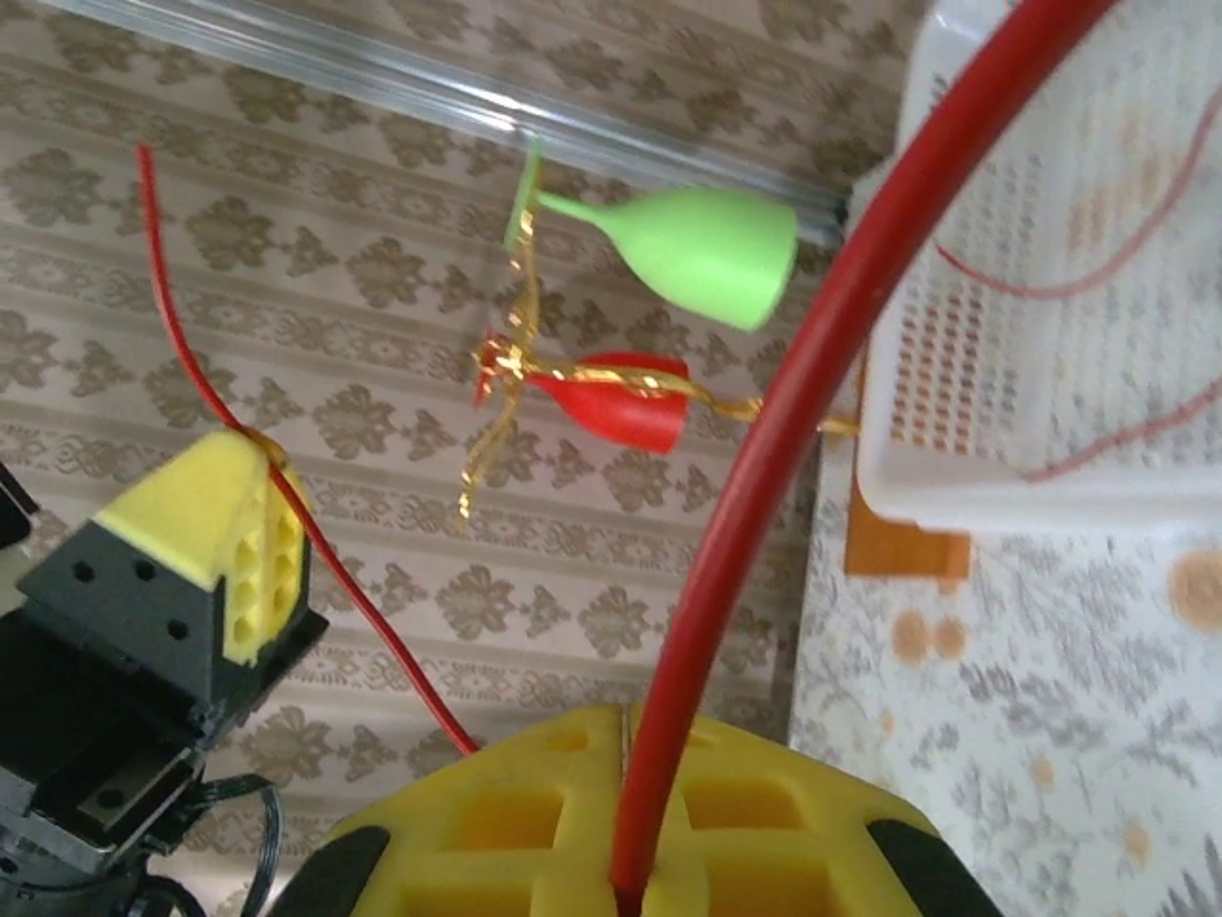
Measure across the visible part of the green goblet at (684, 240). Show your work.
Actual size ≈ 17.0 cm
Endpoints: (519, 186), (787, 275)
Apparent size = sqrt((787 - 519)^2 + (275 - 186)^2) = 282 px
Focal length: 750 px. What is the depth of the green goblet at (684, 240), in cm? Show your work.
Depth = focal length * actual size / apparent size = 750 * 17.0 / 282 = 45.2 cm
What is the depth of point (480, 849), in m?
0.073
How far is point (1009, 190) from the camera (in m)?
0.478
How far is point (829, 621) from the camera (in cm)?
64.9
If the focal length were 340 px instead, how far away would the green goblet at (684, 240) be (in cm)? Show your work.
Depth = focal length * actual size / apparent size = 340 * 17.0 / 282 = 20.5 cm
